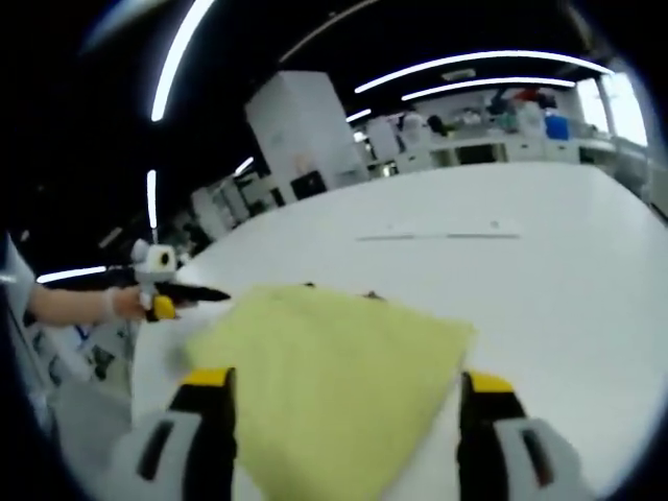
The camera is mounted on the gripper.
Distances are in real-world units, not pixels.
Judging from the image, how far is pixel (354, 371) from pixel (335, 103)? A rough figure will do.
144 inches

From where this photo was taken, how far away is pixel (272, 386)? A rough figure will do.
Looks like 7 inches.

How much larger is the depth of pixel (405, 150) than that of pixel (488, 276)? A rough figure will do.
Estimated 74 inches.

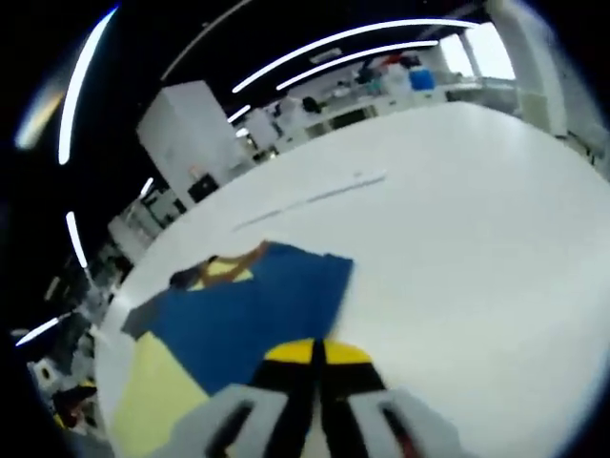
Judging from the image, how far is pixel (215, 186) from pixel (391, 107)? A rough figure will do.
93 inches

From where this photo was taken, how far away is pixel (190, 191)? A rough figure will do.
Looks like 90 inches.

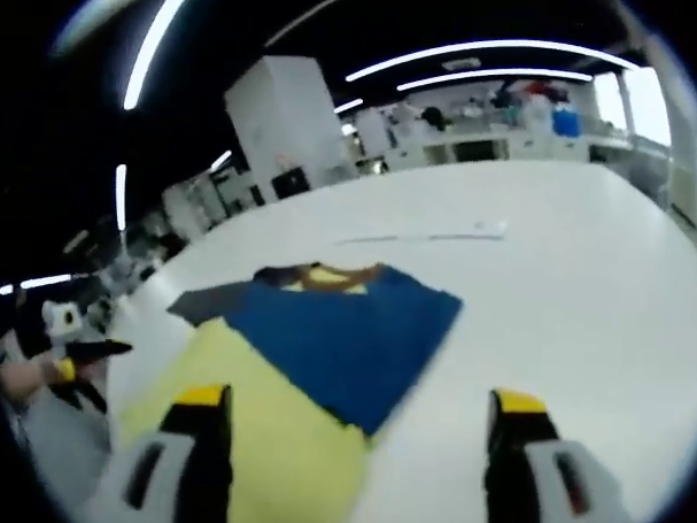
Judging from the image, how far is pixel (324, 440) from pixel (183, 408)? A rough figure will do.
4 inches

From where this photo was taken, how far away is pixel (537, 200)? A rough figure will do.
Looks like 14 inches.

